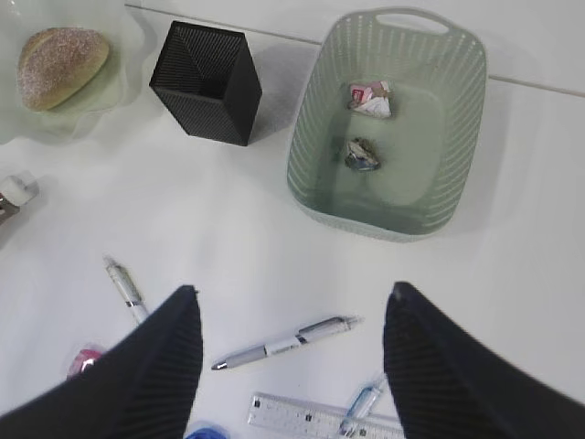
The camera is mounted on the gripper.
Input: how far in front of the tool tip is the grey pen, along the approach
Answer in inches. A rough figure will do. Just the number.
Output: 9
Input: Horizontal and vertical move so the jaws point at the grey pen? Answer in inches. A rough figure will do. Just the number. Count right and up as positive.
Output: 0, -9
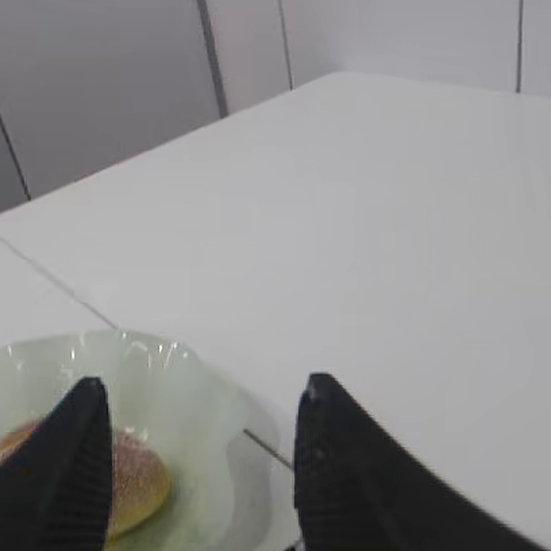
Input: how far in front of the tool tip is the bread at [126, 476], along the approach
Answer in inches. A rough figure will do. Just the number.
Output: 6
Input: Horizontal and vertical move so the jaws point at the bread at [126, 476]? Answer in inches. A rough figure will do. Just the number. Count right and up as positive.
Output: -1, -7
